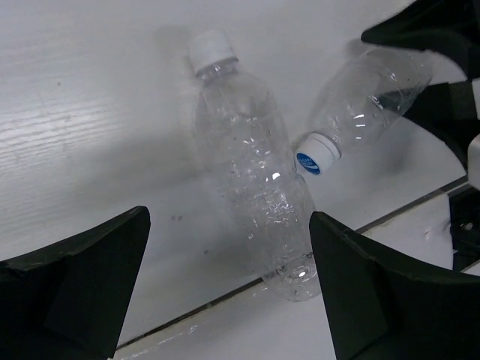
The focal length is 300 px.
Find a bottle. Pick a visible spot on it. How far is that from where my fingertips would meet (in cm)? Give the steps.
Where the fingertips would meet: pixel (227, 215), depth: about 14.9 cm
Bottle: pixel (377, 86), depth: about 25.5 cm
Forward = object depth - fingertip depth = 25.5 - 14.9 = 10.6 cm
Right of the fingertips: about 12.6 cm
Down from the fingertips: about -10.0 cm
Distance = sqrt(forward^2 + right^2 + down^2) = sqrt(10.6^2 + 12.6^2 + (-10.0)^2) = 19.3 cm
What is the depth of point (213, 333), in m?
0.257
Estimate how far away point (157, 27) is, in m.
0.216
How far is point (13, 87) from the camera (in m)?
0.187
